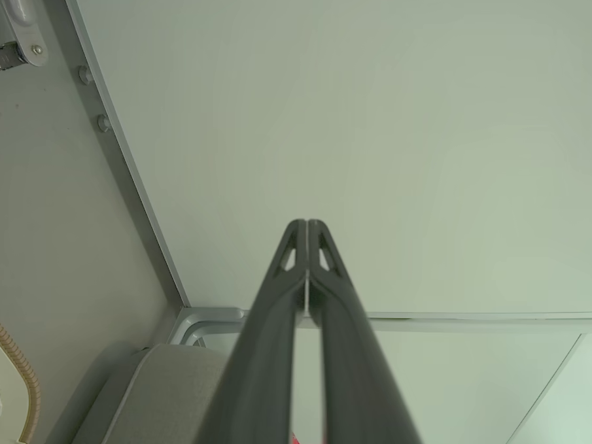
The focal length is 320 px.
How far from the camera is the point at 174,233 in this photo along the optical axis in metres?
0.816

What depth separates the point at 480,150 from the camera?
598 millimetres

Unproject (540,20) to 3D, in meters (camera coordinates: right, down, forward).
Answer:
(0.380, -0.312, 0.460)

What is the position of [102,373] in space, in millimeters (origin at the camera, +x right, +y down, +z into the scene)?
(-435, 341, 713)

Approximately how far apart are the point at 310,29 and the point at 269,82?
0.377 feet

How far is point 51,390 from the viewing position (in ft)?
1.908

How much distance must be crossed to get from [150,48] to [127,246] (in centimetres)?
48.2

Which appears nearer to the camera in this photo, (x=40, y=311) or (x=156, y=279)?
(x=40, y=311)

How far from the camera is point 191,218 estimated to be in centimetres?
78.1

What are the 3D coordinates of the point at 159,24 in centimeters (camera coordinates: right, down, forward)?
(-23.8, -34.7, 53.6)

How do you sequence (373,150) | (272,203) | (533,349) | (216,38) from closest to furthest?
(216,38), (373,150), (272,203), (533,349)

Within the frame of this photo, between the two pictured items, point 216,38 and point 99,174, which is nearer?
point 216,38

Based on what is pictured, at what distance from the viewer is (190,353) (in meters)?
0.698

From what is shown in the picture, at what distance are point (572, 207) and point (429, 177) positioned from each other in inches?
12.02

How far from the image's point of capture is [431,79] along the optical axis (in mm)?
541

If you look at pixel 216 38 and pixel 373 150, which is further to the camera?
pixel 373 150

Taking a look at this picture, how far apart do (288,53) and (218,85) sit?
14.5 cm

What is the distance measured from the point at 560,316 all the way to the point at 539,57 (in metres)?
0.705

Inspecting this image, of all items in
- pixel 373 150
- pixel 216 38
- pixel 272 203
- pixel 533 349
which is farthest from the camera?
pixel 533 349

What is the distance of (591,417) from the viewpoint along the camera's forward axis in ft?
3.692

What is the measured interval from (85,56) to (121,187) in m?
0.308

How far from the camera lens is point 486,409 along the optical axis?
114.8cm

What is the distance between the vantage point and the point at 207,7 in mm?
515
